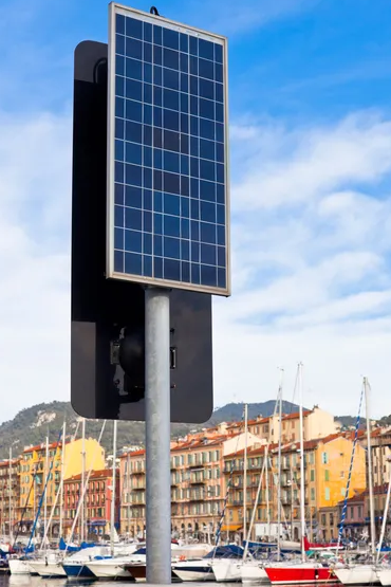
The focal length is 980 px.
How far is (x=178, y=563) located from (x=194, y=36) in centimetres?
5445

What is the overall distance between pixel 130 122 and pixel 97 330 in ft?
6.94

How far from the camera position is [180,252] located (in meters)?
9.87

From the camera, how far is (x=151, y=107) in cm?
1013

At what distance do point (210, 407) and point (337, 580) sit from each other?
165 ft

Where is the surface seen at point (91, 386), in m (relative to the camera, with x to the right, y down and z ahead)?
(-0.99, 0.88, 9.25)

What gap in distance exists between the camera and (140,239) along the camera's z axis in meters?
9.53

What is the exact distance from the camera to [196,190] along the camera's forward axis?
33.4 ft

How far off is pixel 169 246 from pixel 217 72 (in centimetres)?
215

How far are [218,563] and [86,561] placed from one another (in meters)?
12.0

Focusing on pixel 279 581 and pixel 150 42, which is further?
pixel 279 581

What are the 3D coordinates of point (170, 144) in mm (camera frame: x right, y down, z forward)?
(-260, -1560, 10240)

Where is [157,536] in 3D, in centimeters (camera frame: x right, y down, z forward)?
(-36, 233, 935)

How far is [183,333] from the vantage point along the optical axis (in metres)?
9.94

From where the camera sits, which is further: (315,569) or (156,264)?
(315,569)

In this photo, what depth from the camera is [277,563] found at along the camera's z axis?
57888 millimetres

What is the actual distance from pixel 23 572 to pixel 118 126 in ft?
229

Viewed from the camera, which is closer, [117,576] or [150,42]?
[150,42]

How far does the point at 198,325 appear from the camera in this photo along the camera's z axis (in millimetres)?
9990

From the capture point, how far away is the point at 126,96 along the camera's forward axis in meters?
9.74

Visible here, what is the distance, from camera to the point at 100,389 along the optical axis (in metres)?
9.27
